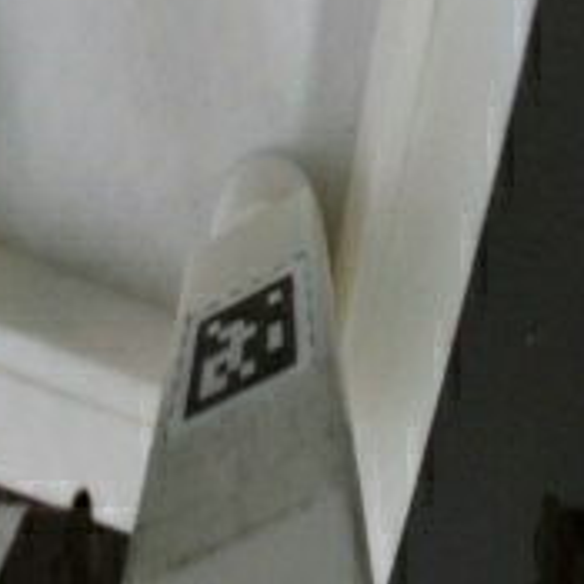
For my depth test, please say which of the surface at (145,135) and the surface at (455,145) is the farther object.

The surface at (145,135).

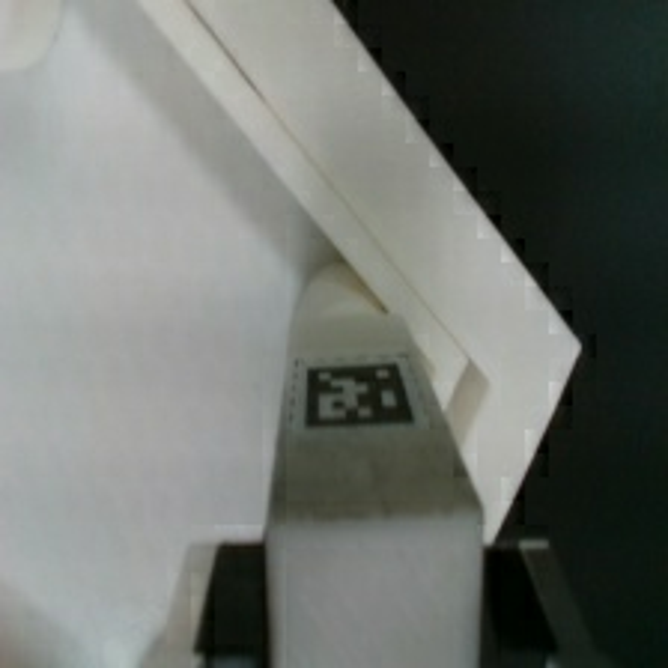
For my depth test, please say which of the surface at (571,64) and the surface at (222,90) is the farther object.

The surface at (571,64).

